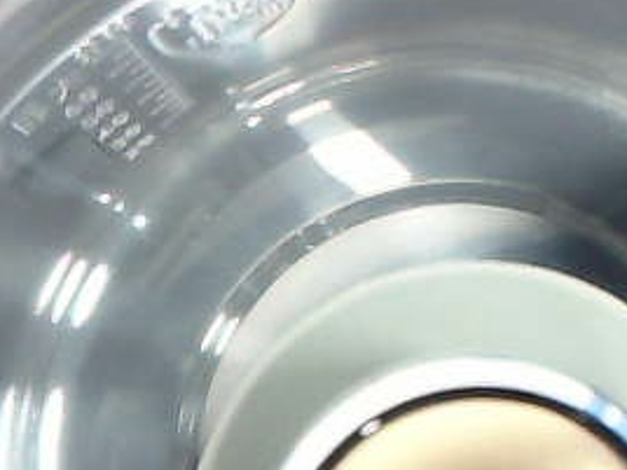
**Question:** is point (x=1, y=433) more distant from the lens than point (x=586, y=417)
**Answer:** Yep.

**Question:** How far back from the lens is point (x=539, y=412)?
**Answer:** Approximately 10.3 centimetres.

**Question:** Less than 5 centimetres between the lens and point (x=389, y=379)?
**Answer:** Nope.

